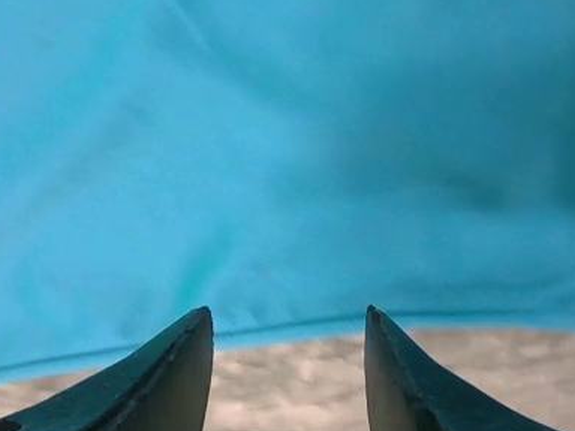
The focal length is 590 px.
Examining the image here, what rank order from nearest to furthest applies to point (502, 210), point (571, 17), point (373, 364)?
point (373, 364) < point (571, 17) < point (502, 210)

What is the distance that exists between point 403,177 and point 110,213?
9.9cm

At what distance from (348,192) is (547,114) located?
6.2 cm

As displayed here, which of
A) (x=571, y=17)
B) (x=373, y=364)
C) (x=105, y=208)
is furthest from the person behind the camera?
(x=105, y=208)

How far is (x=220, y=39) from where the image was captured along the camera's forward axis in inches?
6.82

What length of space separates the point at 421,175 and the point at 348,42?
0.147ft

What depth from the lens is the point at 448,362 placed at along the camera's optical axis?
0.208 m

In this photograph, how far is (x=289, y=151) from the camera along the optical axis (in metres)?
0.184

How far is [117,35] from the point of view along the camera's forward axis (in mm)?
177

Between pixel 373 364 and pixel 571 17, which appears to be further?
pixel 571 17

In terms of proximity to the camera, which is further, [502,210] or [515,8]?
[502,210]

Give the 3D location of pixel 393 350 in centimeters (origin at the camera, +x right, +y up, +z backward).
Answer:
(2.0, -2.6, -11.0)

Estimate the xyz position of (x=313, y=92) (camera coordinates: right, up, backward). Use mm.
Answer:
(8, 36, -174)

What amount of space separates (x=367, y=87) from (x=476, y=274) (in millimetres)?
70

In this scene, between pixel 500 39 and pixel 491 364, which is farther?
pixel 491 364

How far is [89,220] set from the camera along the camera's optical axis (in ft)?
0.677

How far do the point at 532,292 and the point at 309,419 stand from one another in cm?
10.0

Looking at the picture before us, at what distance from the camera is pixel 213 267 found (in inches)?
8.11

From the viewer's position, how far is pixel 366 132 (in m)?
0.177

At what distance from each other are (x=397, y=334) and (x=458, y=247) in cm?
7.3

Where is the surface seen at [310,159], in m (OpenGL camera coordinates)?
(0.007, 0.017, -0.183)

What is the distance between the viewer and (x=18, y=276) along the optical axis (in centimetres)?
22.1

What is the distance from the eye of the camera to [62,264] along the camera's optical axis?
8.51 inches
